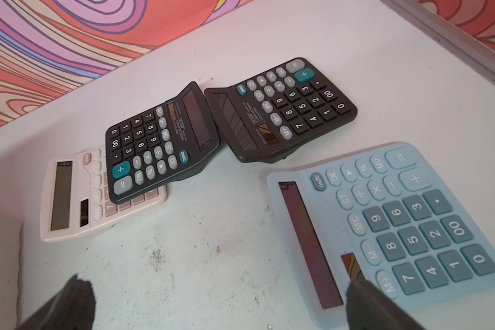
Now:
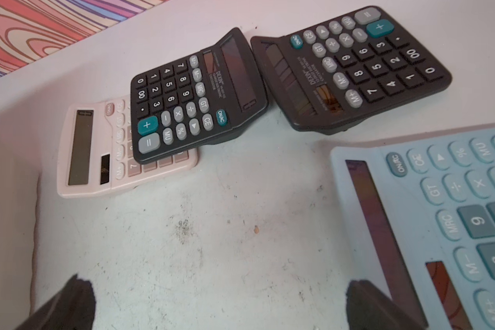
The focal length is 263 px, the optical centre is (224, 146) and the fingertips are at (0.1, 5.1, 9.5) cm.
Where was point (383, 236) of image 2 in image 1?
[309, 239]
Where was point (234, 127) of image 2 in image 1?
[195, 164]
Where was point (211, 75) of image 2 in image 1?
[175, 122]
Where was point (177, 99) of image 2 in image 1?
[146, 144]
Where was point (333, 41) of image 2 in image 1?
[270, 88]
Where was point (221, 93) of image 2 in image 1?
[183, 136]
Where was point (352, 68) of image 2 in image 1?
[284, 109]
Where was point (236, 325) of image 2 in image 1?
out of view
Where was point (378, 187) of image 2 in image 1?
[305, 201]
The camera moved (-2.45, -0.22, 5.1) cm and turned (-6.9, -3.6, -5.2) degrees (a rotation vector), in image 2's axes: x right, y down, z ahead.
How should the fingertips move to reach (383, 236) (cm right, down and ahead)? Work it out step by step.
In image 1: (309, 239)
Lens distortion: small
Corrected for the turn = (309, 239) rotated by (6.9, 3.6, 5.2) degrees = (317, 214)
Shift in x = 317 − 383 = -66 px
Pixels from centre = 317 − 224 = 93 px
Depth = (focal length × move right − pixels from centre × move ahead) / shift = (263 × (-2.45) − 93 × 5.1) / (-66) = (-644.35 − 474.3) / (-66) = -1118.65 / (-66) = 16.9 cm
Right of the camera ≈ 10.2 cm
Down from the camera ≈ 5.4 cm
Offset = (right, down, depth) − fingertips = (10.2, 5.4, 16.9) − (0.1, 5.1, 9.5) = (10.1, 0.3, 7.4) cm
Between the fingers? no
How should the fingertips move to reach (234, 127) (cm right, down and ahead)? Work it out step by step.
In image 1: (195, 164)
Lens distortion: small
Corrected for the turn = (195, 164) rotated by (6.9, 3.6, 5.2) degrees = (212, 130)
Shift in x = 212 − 234 = -22 px
Pixels from centre = 212 − 224 = -12 px
Depth = (focal length × move right − pixels from centre × move ahead) / shift = (263 × (-2.45) − (-12) × 5.1) / (-22) = (-644.35 − (-61.2)) / (-22) = -583.15 / (-22) = 26.5 cm
Right of the camera = (x − centre x) × depth / focal length = (234 − 224) × 26.5 / 263 = 1.0 cm
Down from the camera = (y − centre y) × depth / focal length = (127 − 146) × 26.5 / 263 = -1.9 cm
Offset = (right, down, depth) − fingertips = (1.0, -1.9, 26.5) − (0.1, 5.1, 9.5) = (0.9, -7.0, 17.0) cm
Between the fingers? no
